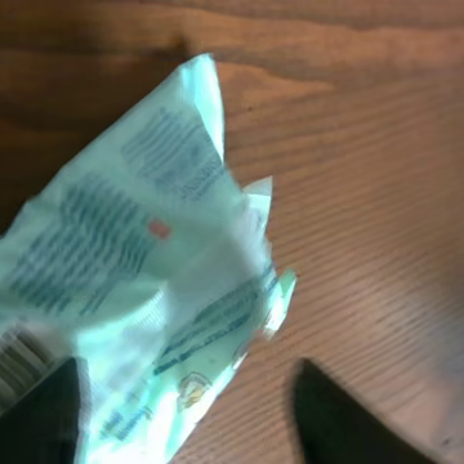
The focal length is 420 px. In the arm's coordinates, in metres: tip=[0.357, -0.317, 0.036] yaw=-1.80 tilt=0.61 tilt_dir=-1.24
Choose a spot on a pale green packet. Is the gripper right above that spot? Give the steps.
Pale green packet: pixel (124, 281)
Going straight down, the gripper lands at: (146, 353)
Gap right in the picture ~ -0.005 m
Gap up in the picture ~ 0.019 m
Picture right, in the arm's axes = (cos(yaw), sin(yaw)) = (cos(-1.80), sin(-1.80)) = (-0.227, -0.974)
Picture up, in the arm's axes = (-sin(yaw), cos(yaw)) = (0.974, -0.227)
Move = gap right * picture right + gap up * picture up = -0.005 * (-0.227, -0.974) + 0.019 * (0.974, -0.227) = (0.020, 0.001) m
New position = tip + move = (0.357, -0.317) + (0.020, 0.001) = (0.377, -0.316) m
Distance to move = sqrt(0.020**2 + 0.001**2) = 0.02002 m
Lined up (within 0.02 m)? 0.02002 >= 0.02, so no
